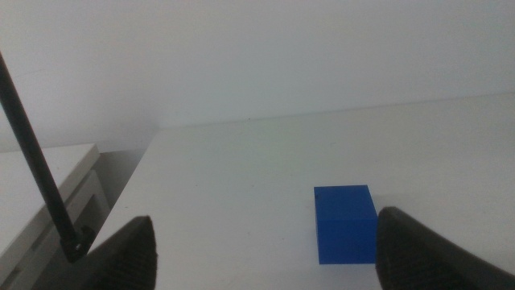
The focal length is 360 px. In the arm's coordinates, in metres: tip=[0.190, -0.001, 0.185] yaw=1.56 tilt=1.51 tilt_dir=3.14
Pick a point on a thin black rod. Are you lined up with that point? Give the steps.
Thin black rod: at (35, 161)
Where the gripper would land, going straight down: below the image
Gap right in the image ~ -0.271 m
Gap up in the image ~ 0.283 m
Image right, in the arm's axes = (cos(yaw), sin(yaw)) = (cos(1.56), sin(1.56)) = (0.011, 1.000)
Image up, in the arm's axes = (-sin(yaw), cos(yaw)) = (-1.000, 0.011)
Move = gap right * image right + gap up * image up = -0.271 * (0.011, 1.000) + 0.283 * (-1.000, 0.011) = (-0.286, -0.268) m
Goal = tip + move = (0.190, -0.001) + (-0.286, -0.268) = (-0.096, -0.269) m
Length of the move = sqrt((-0.286)**2 + (-0.268)**2) = 0.392 m
Lined up (within 0.02 m)? 0.392 >= 0.02, so no
